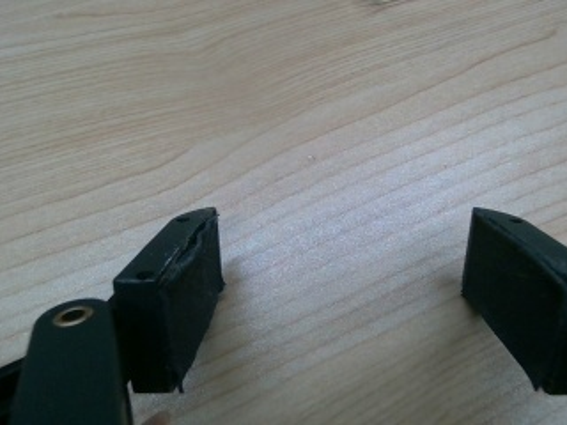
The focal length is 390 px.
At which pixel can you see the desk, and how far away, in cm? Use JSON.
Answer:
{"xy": [300, 107], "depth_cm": 13.9}

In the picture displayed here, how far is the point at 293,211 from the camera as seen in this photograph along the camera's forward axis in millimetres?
117

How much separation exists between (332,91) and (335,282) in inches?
2.92

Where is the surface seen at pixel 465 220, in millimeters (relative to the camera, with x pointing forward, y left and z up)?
(113, -55, -2)

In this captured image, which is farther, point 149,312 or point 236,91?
point 236,91

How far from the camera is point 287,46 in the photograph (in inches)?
6.12

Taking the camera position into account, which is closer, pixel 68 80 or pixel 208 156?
pixel 208 156

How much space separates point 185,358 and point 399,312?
56 millimetres

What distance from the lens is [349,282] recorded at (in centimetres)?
10.5

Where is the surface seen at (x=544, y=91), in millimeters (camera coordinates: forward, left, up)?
(137, -98, 45)

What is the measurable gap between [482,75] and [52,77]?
166 mm

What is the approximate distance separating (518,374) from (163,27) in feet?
0.581

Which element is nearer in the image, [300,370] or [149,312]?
[149,312]

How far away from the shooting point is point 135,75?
15.1 cm

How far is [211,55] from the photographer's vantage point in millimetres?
155

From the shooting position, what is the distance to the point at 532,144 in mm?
125

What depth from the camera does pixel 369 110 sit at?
5.36 inches

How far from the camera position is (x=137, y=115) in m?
0.141
